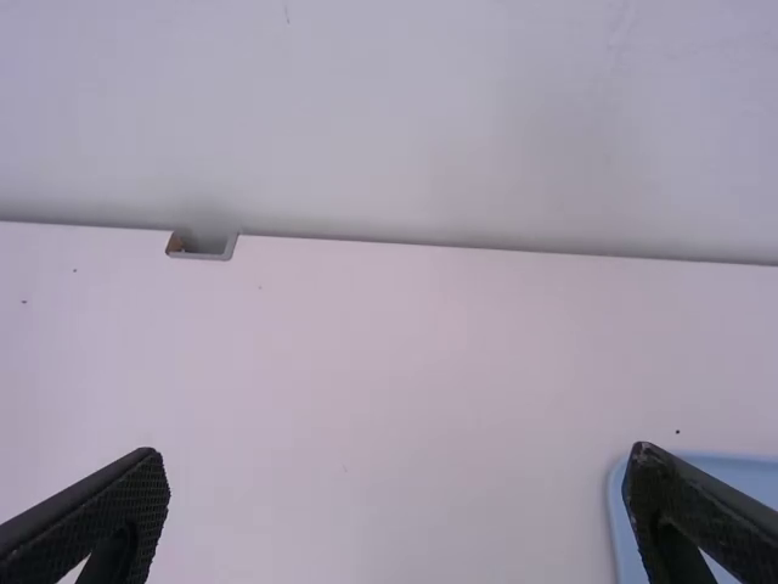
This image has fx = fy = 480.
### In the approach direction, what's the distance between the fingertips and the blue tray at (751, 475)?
178 millimeters

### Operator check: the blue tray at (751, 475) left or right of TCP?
Right

